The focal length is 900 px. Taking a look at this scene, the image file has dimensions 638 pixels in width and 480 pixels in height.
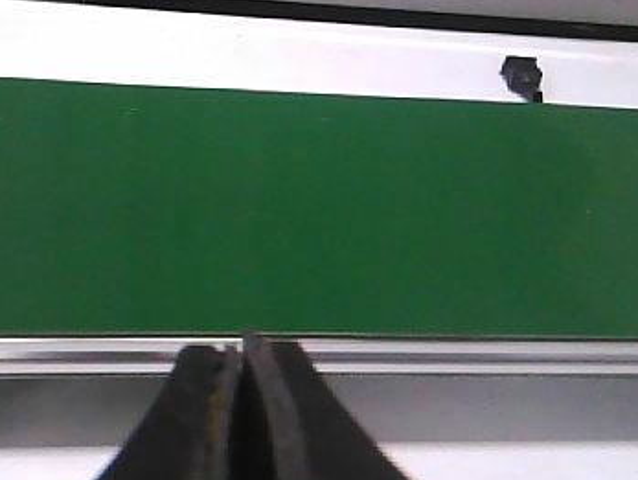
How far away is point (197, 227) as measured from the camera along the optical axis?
0.366 metres

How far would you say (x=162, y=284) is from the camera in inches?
13.45

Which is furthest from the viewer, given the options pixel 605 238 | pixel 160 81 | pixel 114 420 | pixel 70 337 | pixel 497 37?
pixel 497 37

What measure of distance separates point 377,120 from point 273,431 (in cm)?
35.3

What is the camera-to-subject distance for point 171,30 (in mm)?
582

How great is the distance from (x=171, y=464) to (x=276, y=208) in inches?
11.76

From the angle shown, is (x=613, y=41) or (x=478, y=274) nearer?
(x=478, y=274)

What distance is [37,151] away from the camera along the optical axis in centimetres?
37.8

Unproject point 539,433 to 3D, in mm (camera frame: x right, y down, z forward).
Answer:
(97, 86, 420)

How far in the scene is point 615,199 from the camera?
43.2 centimetres

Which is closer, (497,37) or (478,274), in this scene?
(478,274)

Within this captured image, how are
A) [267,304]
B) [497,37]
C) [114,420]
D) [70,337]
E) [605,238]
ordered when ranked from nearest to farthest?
[70,337], [267,304], [114,420], [605,238], [497,37]

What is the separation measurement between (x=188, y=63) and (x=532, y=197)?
24.4cm

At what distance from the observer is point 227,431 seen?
0.097 meters

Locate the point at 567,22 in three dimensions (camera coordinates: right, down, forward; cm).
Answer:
(17.9, -15.8, 67.0)

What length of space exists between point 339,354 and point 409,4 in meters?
0.363

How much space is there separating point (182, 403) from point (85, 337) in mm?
227

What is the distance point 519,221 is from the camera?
408 millimetres

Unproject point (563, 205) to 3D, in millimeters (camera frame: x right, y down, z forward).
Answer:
(110, -16, 421)

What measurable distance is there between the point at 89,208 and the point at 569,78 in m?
0.390

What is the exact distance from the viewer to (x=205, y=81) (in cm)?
55.2

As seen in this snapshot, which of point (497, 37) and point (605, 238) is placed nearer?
point (605, 238)

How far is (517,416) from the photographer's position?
424 mm
